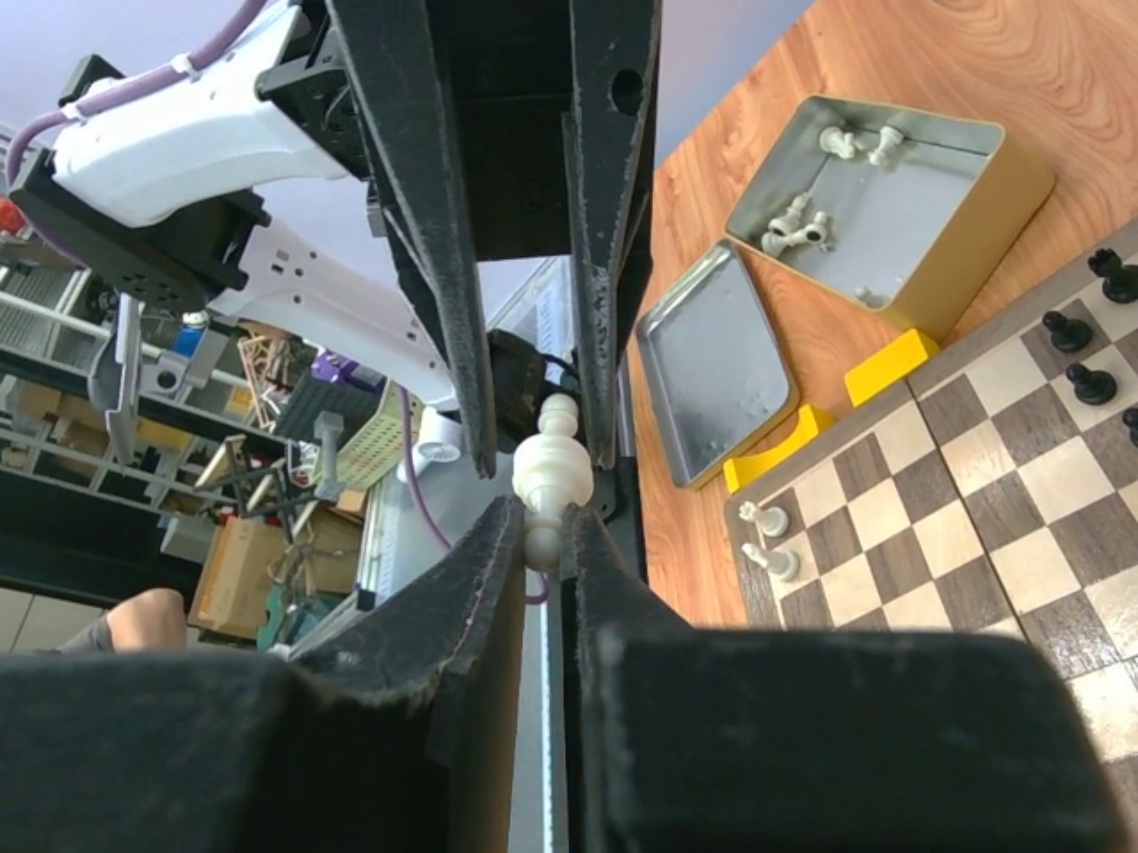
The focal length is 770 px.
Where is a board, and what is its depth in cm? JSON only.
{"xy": [978, 519], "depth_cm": 35.5}
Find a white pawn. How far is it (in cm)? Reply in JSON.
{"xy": [769, 516], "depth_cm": 45.4}
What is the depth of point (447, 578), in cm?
10.1
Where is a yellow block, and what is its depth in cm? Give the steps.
Pixel: (905, 354)
Opposite edges: (848, 393), (928, 337)
Span in the image = sqrt((928 - 848)**2 + (393 - 337)**2) = 98 px
Physical span ~ 5.3 cm
Depth = focal length * physical span / span in the image = 770 * 5.3 / 98 = 41.6 cm
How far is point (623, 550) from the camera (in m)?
0.614
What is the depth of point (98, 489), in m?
4.330
